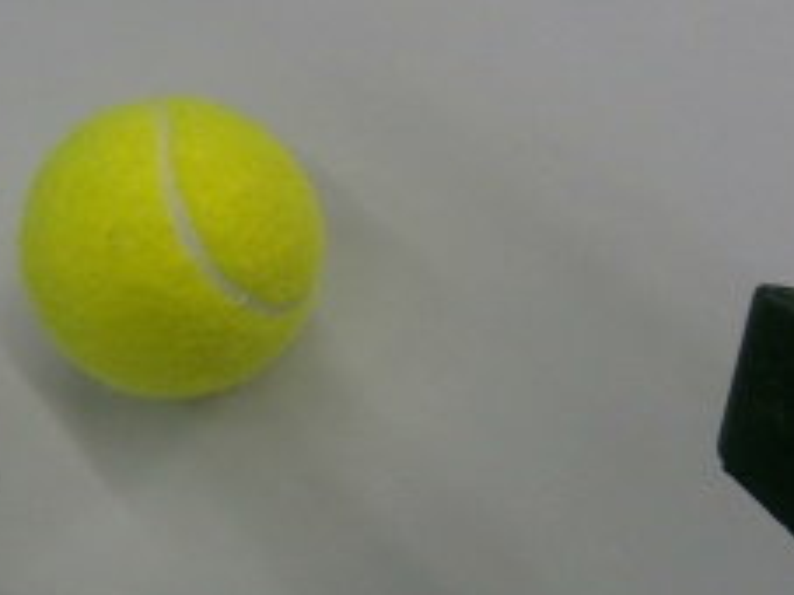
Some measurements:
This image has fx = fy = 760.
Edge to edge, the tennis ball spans 6 cm.
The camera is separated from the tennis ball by 14 cm.
